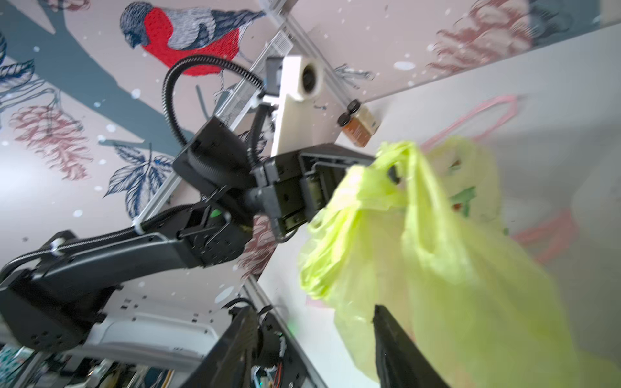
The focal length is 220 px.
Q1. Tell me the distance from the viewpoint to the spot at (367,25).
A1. 629 mm

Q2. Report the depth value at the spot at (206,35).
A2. 637 mm

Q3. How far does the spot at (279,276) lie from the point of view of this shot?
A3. 640 mm

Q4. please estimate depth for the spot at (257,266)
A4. 791 mm

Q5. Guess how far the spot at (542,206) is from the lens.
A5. 299 mm

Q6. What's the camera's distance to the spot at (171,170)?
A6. 629 mm

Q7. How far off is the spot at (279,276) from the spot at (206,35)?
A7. 694 mm

